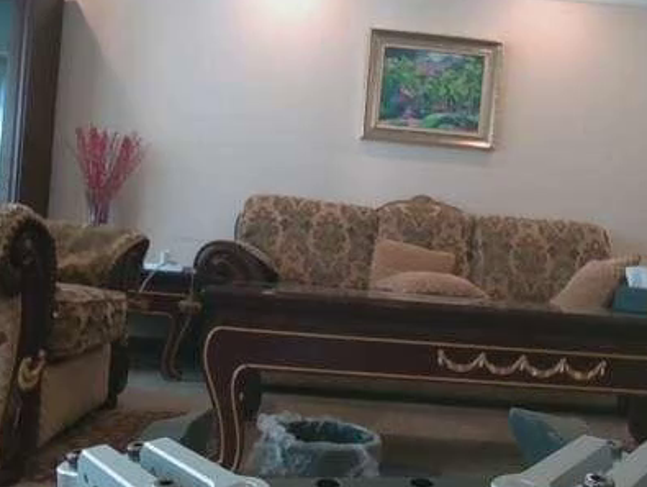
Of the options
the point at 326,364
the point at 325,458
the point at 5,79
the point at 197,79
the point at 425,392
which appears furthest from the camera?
the point at 197,79

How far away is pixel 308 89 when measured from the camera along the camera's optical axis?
3877mm

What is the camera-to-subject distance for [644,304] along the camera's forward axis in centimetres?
203.1

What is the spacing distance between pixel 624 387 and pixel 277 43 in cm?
290.0

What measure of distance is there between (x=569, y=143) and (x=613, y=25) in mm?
772

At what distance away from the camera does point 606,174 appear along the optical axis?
3.91 m

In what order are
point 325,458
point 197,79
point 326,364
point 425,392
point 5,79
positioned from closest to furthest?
point 325,458
point 326,364
point 425,392
point 5,79
point 197,79

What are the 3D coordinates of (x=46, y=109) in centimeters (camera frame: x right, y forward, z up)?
(-155.9, 366.9, 75.5)

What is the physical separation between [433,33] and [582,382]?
2.72 metres

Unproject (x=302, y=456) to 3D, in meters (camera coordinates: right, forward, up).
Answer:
(-0.037, 1.116, -0.374)

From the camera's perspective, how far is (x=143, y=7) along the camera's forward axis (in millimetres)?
3867

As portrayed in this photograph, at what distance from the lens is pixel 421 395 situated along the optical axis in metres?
2.84

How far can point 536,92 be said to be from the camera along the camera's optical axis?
3.92 meters

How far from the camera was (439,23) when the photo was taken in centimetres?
392.0

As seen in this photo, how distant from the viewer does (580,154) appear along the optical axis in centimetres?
391.0

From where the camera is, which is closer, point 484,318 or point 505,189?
point 484,318

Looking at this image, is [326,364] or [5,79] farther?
[5,79]

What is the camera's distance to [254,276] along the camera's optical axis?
287.7 centimetres

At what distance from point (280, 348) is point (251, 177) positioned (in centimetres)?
229.1

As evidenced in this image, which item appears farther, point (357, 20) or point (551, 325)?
point (357, 20)

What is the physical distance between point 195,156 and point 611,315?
8.960ft

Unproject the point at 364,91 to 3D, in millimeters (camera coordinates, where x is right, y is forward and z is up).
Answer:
(244, 3884, 903)

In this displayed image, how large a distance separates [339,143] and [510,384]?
241.8 cm
